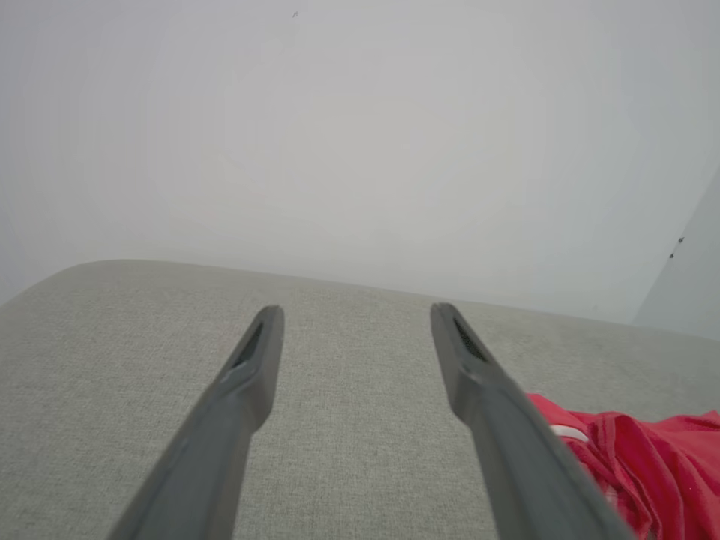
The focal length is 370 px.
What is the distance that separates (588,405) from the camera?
1.145ft

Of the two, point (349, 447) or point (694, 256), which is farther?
point (694, 256)

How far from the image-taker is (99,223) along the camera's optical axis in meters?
0.62

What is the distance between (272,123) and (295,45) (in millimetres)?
115

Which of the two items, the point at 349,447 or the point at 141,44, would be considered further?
the point at 141,44

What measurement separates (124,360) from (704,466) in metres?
0.43

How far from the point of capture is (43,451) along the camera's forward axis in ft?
0.77

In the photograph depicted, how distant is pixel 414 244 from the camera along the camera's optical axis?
0.68 meters

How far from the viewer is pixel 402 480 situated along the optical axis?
0.25 meters

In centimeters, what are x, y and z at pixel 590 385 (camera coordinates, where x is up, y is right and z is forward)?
(-11.9, 23.6, 37.7)

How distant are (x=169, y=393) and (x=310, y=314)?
167mm

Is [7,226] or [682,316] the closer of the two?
[7,226]

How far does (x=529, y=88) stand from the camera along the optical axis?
569 millimetres

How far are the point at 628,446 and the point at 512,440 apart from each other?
0.22 metres

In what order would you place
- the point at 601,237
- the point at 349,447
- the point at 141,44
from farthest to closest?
the point at 601,237 > the point at 141,44 > the point at 349,447

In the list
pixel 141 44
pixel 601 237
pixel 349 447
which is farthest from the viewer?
pixel 601 237

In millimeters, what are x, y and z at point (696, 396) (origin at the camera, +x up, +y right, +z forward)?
(-141, 375, 401)

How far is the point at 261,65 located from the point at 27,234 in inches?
19.55

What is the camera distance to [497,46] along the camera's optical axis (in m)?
0.54

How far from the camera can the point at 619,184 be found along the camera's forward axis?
65.9 centimetres

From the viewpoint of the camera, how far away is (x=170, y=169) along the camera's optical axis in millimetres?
589

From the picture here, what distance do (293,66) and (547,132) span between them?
0.42 meters

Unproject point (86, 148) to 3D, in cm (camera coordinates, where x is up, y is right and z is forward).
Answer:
(18.9, -42.4, 56.2)
